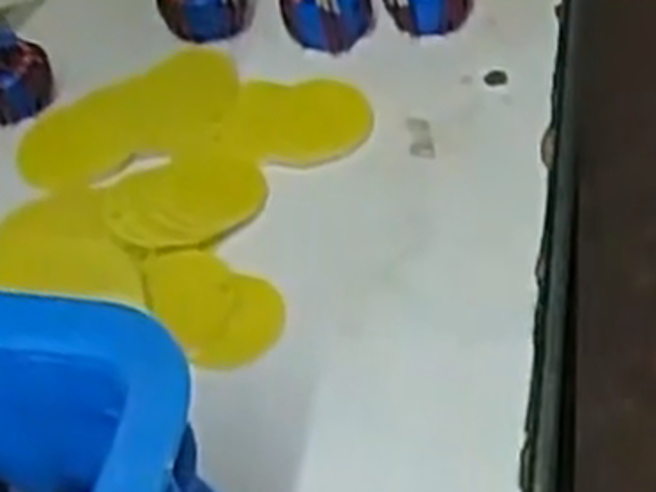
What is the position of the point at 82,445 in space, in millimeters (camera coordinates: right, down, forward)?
(-61, 49, 358)

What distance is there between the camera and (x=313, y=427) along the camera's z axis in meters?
0.420

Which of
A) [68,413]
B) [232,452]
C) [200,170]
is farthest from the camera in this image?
[200,170]

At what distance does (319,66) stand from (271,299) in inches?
4.05

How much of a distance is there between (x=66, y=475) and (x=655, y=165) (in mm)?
1117

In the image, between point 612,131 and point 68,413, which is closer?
point 68,413

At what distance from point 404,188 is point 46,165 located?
0.413ft

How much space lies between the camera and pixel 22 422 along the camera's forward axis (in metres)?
0.357

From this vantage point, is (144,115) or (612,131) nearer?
(144,115)

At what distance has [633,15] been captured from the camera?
158.1 centimetres

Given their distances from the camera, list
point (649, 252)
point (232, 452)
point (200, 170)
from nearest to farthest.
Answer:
1. point (232, 452)
2. point (200, 170)
3. point (649, 252)

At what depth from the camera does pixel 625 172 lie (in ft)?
4.536

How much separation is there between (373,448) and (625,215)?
38.73 inches

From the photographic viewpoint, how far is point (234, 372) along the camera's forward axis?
435 millimetres

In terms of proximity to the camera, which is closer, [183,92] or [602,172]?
[183,92]

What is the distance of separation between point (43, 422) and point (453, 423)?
0.122 metres

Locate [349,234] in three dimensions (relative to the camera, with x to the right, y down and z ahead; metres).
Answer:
(0.007, -0.004, 0.461)

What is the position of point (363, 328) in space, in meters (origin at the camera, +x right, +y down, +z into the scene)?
(0.011, 0.026, 0.441)

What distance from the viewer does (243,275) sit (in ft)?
1.479

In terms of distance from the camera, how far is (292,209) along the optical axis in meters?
0.470

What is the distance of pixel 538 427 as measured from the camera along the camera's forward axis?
41.2cm

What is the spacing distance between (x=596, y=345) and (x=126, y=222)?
902mm

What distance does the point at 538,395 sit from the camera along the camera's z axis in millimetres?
417
